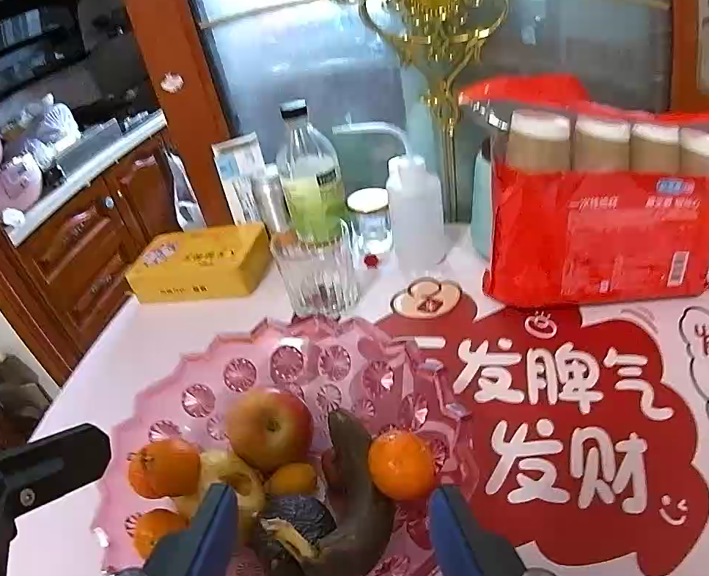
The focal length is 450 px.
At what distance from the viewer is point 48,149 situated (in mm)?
1184

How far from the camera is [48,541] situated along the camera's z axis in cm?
29.9

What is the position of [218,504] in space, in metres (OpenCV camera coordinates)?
(-0.034, 0.052, 0.097)

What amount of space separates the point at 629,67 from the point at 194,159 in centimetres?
60.7

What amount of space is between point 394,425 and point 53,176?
1.394 m

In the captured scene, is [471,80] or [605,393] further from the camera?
[471,80]

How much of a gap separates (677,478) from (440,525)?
11.99 inches

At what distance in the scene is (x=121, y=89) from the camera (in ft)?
5.710

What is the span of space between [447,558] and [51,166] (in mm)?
1540

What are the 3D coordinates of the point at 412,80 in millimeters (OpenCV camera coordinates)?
(76, -273, 539)

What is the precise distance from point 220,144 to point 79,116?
1578 millimetres

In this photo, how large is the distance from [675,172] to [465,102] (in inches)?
8.67

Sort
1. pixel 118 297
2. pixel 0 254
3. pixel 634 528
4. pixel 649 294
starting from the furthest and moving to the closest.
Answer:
pixel 118 297
pixel 0 254
pixel 649 294
pixel 634 528

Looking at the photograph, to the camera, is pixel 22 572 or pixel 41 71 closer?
pixel 22 572

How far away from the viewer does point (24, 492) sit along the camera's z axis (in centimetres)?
8.2

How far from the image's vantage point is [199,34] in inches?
20.41

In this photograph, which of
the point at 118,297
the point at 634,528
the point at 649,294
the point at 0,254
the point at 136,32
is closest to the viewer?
the point at 634,528

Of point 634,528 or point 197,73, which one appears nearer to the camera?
point 634,528

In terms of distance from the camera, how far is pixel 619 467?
0.951 feet

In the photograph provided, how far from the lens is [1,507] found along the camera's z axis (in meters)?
0.070

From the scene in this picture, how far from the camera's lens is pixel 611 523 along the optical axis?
0.256 metres

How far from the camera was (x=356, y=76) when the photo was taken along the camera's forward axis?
0.548 m

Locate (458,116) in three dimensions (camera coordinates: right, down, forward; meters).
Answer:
(0.132, -0.225, 0.538)
